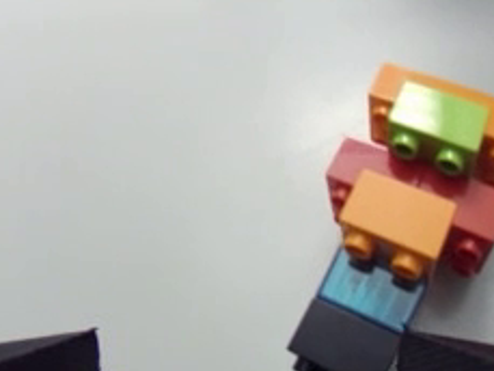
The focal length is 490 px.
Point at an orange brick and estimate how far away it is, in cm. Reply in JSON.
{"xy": [393, 216], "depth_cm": 13.8}
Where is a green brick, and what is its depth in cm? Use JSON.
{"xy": [436, 121], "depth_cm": 14.8}
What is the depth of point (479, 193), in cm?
14.9
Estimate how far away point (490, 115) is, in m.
0.160
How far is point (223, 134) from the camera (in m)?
0.246
